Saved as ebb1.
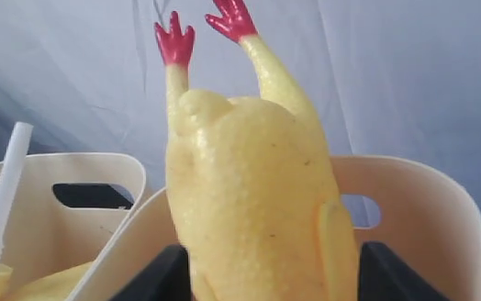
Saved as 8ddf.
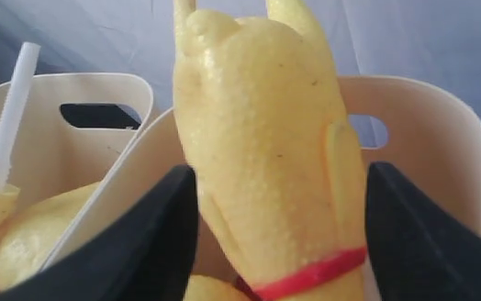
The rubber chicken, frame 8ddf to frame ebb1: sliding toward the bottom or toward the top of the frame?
toward the bottom

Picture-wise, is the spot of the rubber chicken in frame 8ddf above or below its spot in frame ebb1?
above

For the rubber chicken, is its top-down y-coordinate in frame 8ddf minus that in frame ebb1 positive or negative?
negative

